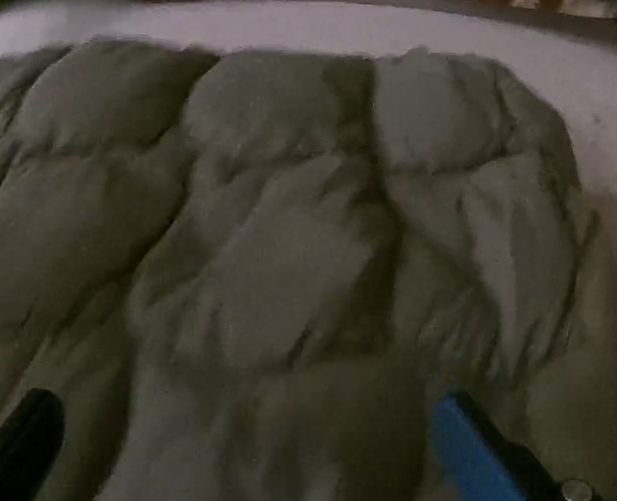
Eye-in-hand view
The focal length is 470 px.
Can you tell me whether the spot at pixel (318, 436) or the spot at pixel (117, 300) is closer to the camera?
That would be the spot at pixel (318, 436).
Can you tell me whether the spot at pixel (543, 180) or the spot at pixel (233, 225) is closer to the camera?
That would be the spot at pixel (233, 225).
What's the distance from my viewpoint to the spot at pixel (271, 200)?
17.4 centimeters from the camera.
